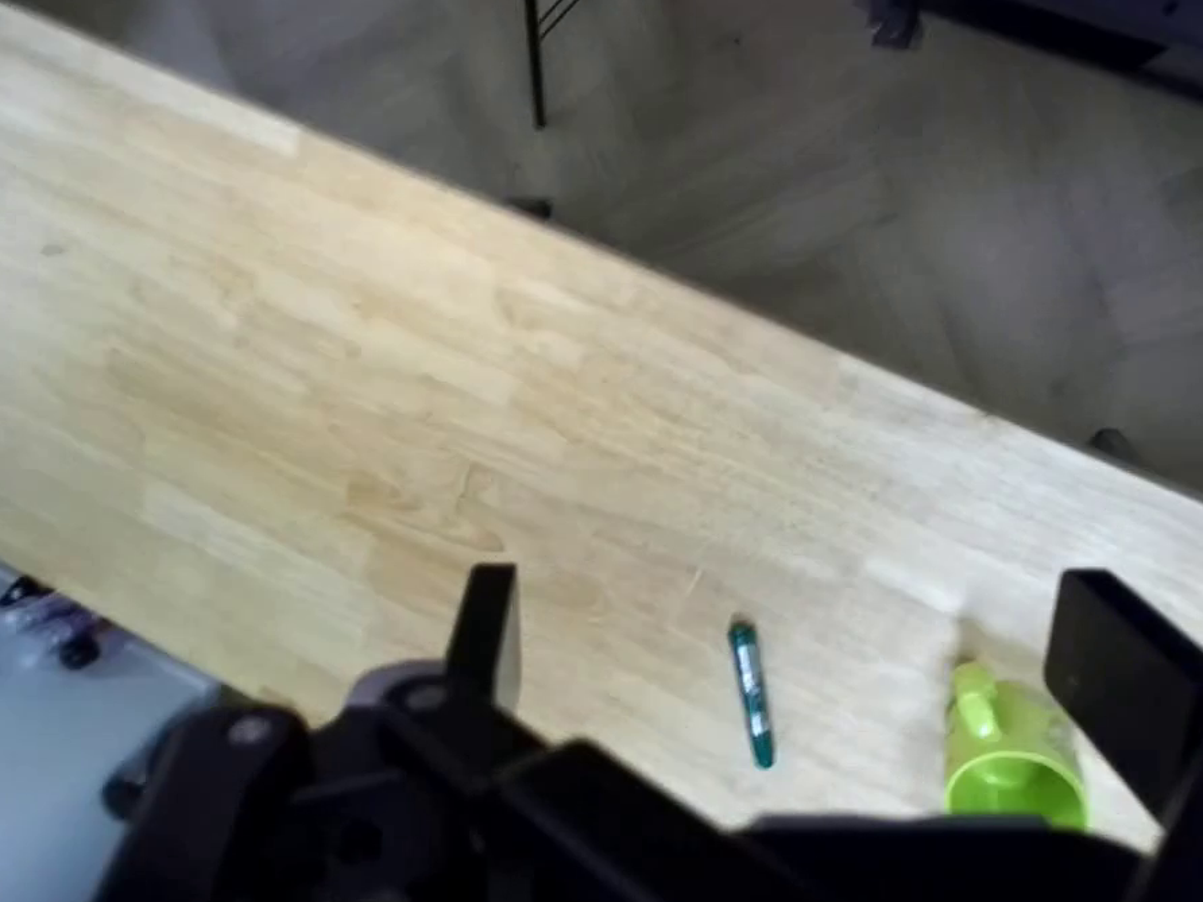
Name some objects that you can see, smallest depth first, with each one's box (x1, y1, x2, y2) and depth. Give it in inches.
lime green mug: [945, 662, 1087, 829], 23.7 in
green marker: [728, 616, 774, 769], 28.6 in

